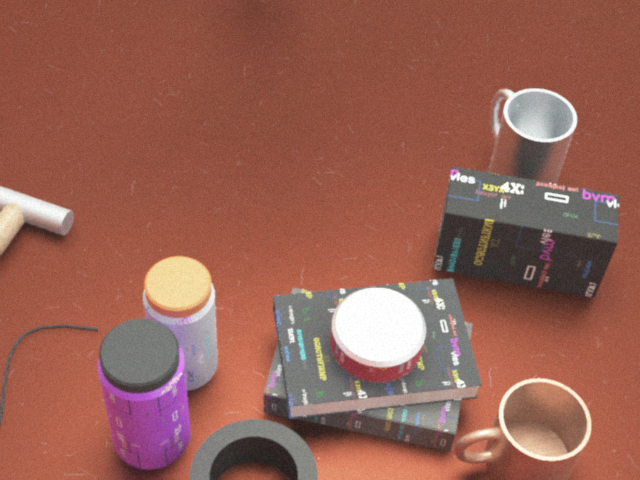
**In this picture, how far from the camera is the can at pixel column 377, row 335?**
1.001 m

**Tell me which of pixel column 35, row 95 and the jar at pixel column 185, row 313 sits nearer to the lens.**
the jar at pixel column 185, row 313

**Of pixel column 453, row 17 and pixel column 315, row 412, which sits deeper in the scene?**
pixel column 453, row 17

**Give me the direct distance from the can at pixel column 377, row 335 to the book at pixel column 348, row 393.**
0.058 m

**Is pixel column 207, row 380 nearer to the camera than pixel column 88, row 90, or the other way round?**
pixel column 207, row 380

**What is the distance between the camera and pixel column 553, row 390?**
1.006 m

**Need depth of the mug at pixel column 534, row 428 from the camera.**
1.053 m

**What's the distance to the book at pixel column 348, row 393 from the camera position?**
1.004 m

